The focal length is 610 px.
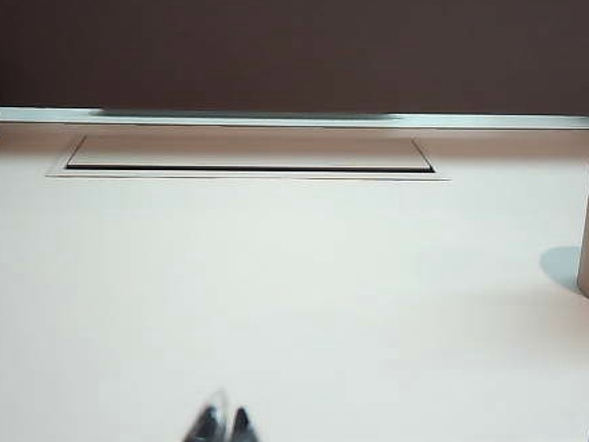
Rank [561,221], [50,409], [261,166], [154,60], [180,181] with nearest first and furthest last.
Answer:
[50,409]
[561,221]
[180,181]
[261,166]
[154,60]

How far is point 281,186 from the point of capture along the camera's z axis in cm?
57.3

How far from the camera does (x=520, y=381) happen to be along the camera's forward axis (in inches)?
13.95

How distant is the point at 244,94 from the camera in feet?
2.258

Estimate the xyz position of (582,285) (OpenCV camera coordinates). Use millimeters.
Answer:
(203, 45, 437)

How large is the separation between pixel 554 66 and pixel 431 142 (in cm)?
16.7

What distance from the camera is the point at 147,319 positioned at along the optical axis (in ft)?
1.273

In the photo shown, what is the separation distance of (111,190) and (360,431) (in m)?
0.334

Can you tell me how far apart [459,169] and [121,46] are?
38.5cm

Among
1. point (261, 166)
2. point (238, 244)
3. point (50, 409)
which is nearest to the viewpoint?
point (50, 409)

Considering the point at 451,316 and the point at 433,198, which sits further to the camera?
the point at 433,198

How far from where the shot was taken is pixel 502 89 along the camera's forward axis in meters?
0.709

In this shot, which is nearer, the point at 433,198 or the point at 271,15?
the point at 433,198

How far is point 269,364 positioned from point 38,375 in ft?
0.423

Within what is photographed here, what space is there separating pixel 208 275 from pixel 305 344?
99mm

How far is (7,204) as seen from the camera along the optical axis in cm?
51.8

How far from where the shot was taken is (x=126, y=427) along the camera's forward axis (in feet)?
1.023

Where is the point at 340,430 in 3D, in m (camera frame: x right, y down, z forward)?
(0.023, 0.106, 0.317)

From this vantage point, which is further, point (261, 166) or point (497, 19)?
point (497, 19)

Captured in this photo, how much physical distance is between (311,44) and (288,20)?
0.037 metres

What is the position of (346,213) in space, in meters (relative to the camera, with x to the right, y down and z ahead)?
(0.045, -0.007, 0.530)

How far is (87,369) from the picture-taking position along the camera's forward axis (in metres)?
0.347

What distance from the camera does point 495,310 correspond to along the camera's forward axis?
1.357 ft
